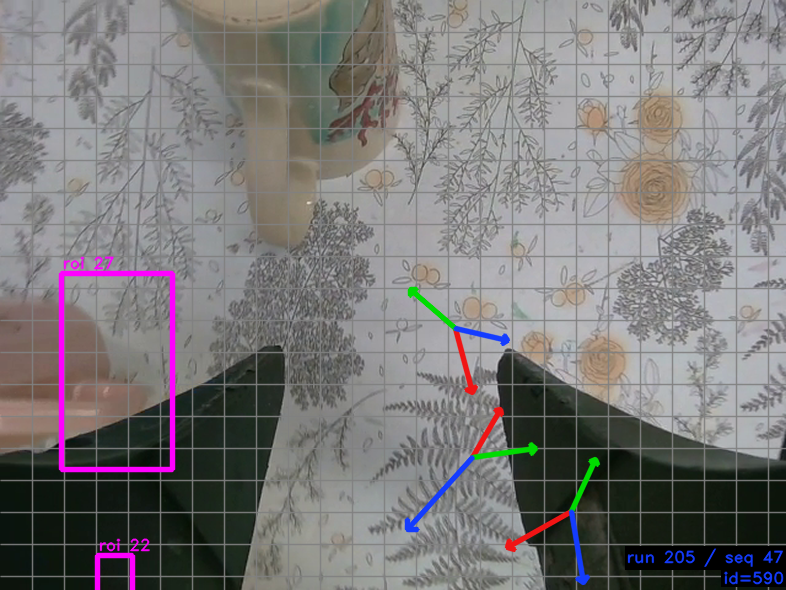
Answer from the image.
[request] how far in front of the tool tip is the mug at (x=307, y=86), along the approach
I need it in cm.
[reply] 9.3
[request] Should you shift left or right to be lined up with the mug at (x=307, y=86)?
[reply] left
